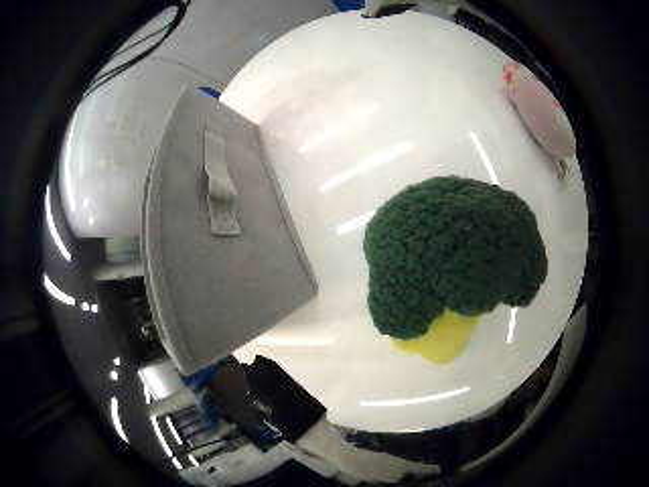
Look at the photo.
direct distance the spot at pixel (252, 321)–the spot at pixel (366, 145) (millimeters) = 203
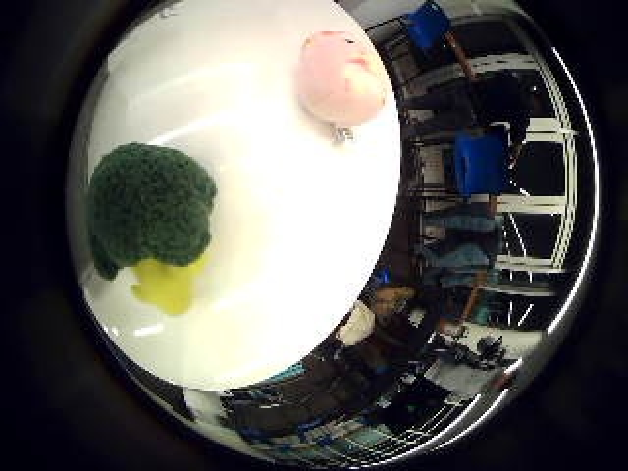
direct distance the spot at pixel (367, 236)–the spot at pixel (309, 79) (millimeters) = 245
